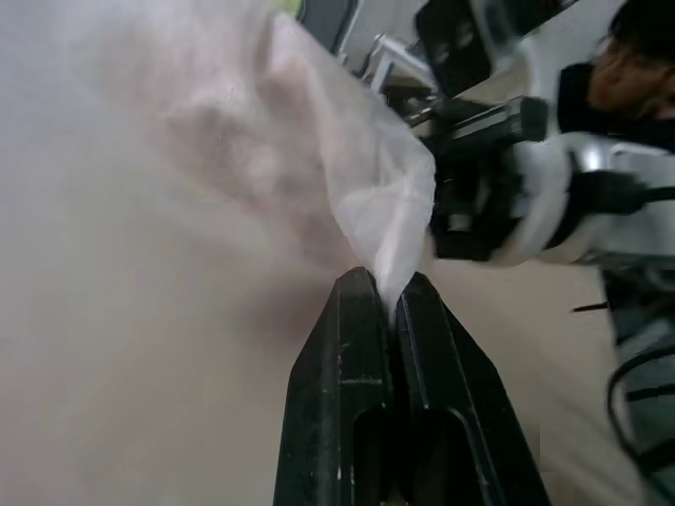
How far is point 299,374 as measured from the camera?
0.067 metres

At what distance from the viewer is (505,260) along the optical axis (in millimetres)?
185

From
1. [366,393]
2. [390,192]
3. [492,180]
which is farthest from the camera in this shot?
[492,180]

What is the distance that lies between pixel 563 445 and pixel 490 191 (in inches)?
8.08

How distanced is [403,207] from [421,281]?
0.065ft

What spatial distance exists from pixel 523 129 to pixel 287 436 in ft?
0.447

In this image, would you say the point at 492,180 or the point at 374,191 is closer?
the point at 374,191

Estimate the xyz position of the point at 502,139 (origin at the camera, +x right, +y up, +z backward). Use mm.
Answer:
(62, 43, -156)

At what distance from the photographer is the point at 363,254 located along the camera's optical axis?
92 mm

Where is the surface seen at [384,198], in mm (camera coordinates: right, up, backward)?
(11, 13, -96)

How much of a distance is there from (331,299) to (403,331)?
15mm

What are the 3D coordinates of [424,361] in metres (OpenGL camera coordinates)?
(0.013, -0.016, -0.063)

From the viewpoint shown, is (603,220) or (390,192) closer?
(390,192)

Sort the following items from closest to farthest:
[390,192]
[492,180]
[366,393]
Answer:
1. [366,393]
2. [390,192]
3. [492,180]

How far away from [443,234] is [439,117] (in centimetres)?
4.8

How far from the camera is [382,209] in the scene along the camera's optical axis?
0.094 meters

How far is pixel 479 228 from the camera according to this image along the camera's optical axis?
176 mm

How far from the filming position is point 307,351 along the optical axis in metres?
0.070

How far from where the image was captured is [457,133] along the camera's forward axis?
16.5cm

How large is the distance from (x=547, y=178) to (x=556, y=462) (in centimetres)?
19.7

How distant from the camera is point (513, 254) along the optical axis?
181 millimetres

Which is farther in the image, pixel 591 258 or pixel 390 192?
pixel 591 258

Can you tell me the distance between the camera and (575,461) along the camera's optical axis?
0.267 m
